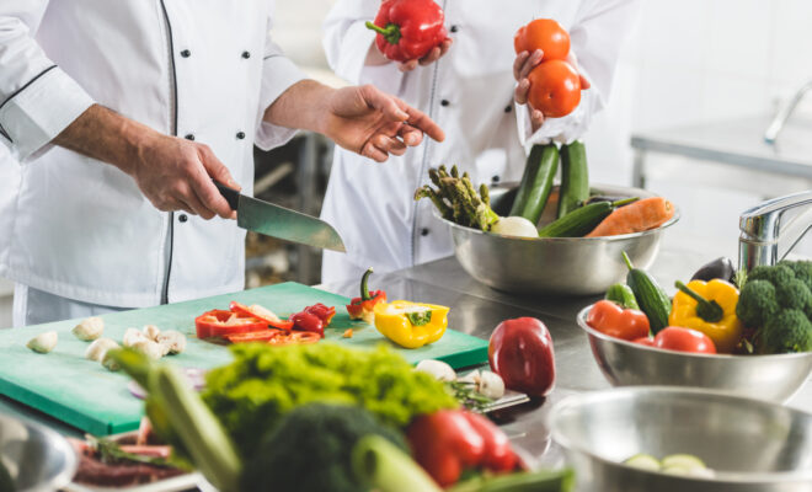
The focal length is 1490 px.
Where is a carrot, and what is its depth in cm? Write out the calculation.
Pixel: (635, 218)
Endpoints: (586, 235), (673, 206)
Size in the image = √((673 − 586)² + (235 − 206)²) = 92 px
Actual size ≈ 11.6 cm
Distance from the camera = focal length × actual size / size in the image = 1490 × 11.6 / 92 = 187.9 cm
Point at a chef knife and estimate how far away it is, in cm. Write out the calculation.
Pixel: (281, 222)
Endpoints: (214, 183), (346, 250)
Size in the image = √((346 − 214)² + (250 − 183)²) = 148 px
Actual size ≈ 17.5 cm
Distance from the camera = focal length × actual size / size in the image = 1490 × 17.5 / 148 = 176.2 cm
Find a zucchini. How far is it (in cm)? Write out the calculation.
Pixel: (581, 219)
Endpoints: (539, 236), (636, 197)
Size in the image = √((636 − 539)² + (236 − 197)²) = 105 px
Actual size ≈ 13.4 cm
Distance from the camera = focal length × actual size / size in the image = 1490 × 13.4 / 105 = 190.2 cm
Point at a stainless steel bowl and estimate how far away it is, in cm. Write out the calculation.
Pixel: (554, 253)
Endpoints: (458, 256), (657, 249)
Size in the image = √((657 − 458)² + (256 − 249)²) = 199 px
Actual size ≈ 24.7 cm
Distance from the camera = focal length × actual size / size in the image = 1490 × 24.7 / 199 = 184.9 cm
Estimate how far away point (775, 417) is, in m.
1.326
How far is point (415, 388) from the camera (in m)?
1.215
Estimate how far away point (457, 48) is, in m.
2.176
